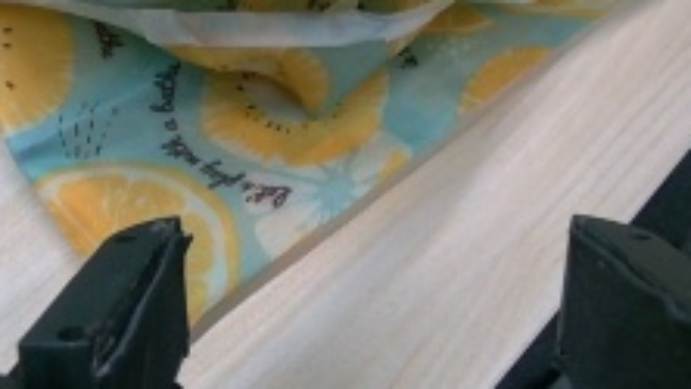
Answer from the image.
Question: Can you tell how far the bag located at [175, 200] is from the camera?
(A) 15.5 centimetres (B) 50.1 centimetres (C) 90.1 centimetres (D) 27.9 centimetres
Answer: A

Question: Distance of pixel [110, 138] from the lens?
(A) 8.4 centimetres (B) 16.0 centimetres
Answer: B

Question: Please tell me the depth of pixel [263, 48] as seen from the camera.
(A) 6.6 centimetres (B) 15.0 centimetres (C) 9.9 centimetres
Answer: B

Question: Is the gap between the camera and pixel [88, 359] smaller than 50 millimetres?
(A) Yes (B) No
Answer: B

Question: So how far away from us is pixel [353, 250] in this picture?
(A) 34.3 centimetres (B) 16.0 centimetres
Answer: B

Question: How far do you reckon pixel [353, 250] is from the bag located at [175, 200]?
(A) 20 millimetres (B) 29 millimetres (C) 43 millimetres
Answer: C

